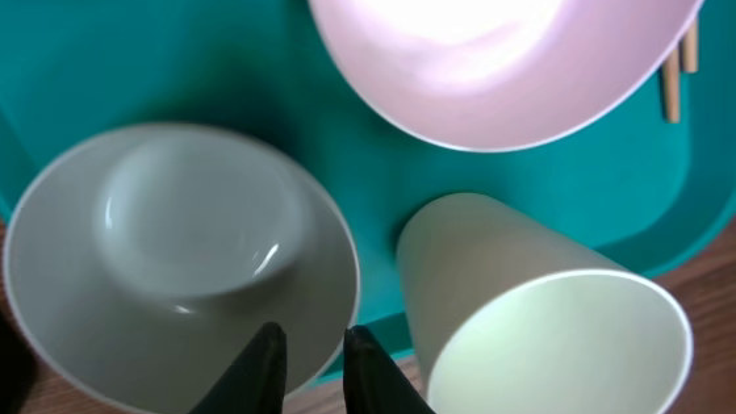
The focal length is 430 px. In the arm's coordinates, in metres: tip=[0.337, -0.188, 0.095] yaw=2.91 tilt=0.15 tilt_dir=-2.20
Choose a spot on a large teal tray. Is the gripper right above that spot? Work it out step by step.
Large teal tray: at (47, 58)
Going straight down, the gripper lands at: (302, 208)
Gap right in the image ≈ -0.099 m
Gap up in the image ≈ 0.059 m
Image right, in the arm's axes = (cos(yaw), sin(yaw)) = (cos(2.91), sin(2.91)) = (-0.973, 0.230)
Image up, in the arm's axes = (-sin(yaw), cos(yaw)) = (-0.230, -0.973)
Move = gap right × image right + gap up × image up = -0.099 × (-0.973, 0.230) + 0.059 × (-0.230, -0.973) = (0.083, -0.080) m
New position = tip + move = (0.337, -0.188) + (0.083, -0.080) = (0.420, -0.268) m
Length of the move = √(0.083² + (-0.080)²) = 0.115 m
Lined up (within 0.02 m)? 0.115 ≥ 0.02, so no
